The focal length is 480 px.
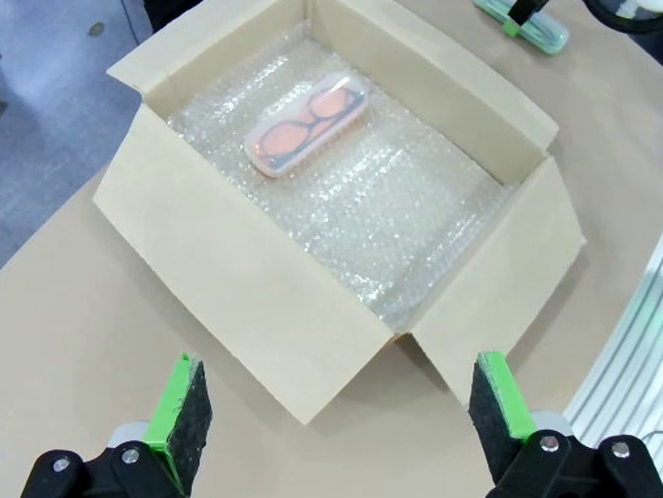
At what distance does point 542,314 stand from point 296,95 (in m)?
0.397

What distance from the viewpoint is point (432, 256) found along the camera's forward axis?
0.512 meters

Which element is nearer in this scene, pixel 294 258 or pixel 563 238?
pixel 294 258

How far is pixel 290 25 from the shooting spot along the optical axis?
57.1 centimetres

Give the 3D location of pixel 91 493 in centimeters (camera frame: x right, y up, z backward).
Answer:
(-5.1, -5.3, -8.4)

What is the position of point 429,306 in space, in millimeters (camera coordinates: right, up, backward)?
(84, -50, -401)

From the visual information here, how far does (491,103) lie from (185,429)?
1.563 feet

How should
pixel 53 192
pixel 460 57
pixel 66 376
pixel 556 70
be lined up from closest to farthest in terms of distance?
pixel 66 376, pixel 460 57, pixel 556 70, pixel 53 192

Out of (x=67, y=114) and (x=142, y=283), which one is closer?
(x=142, y=283)

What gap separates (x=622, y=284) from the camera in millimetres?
528

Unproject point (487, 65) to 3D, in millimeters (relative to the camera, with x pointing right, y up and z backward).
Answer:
(224, 260, -619)

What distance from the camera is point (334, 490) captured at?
0.437 metres

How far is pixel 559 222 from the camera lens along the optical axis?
18.56 inches

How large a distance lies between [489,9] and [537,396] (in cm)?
55.5

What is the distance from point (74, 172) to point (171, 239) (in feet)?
4.291

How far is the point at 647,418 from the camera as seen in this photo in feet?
2.016

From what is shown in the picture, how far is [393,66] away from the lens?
21.23 inches

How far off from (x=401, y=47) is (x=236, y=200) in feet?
0.871

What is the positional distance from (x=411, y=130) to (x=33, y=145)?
5.122 feet

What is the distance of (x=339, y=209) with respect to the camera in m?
0.525

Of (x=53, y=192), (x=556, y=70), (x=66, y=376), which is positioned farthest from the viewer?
(x=53, y=192)

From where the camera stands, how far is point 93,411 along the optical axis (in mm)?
442

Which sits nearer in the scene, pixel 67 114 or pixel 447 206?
pixel 447 206
